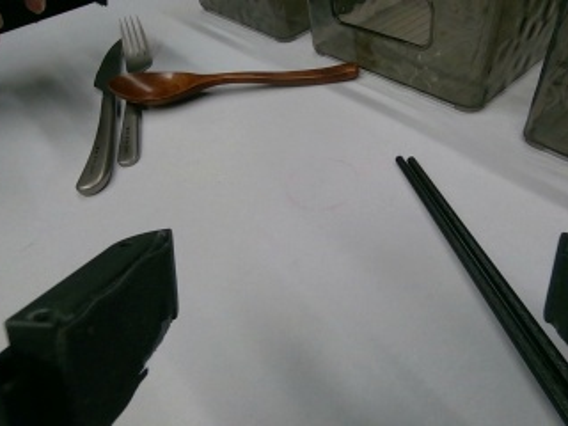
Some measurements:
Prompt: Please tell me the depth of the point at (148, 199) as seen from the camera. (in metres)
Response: 0.230

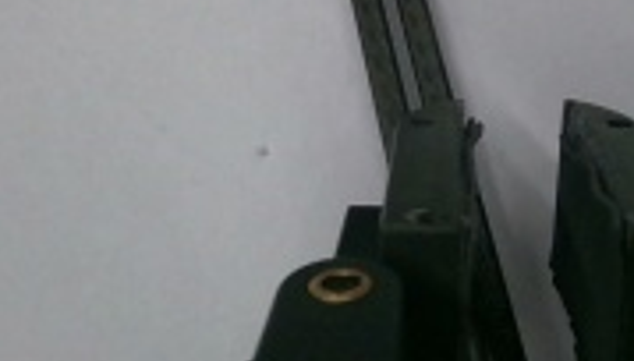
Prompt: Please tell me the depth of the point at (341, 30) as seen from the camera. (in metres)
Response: 0.128

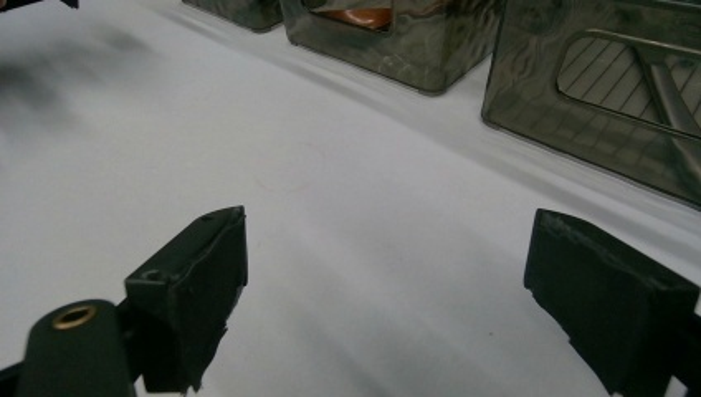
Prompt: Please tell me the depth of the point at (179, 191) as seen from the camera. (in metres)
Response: 0.192

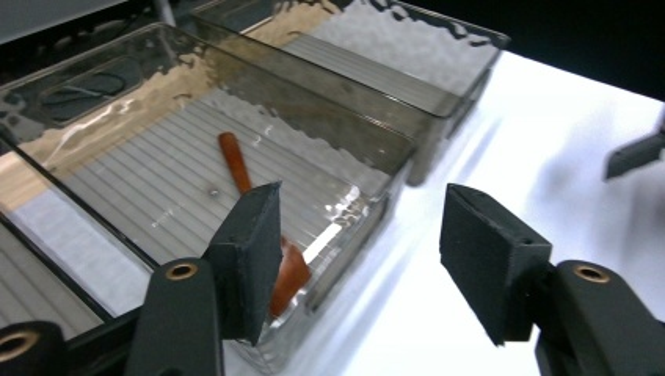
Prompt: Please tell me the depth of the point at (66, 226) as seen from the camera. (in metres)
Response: 0.253

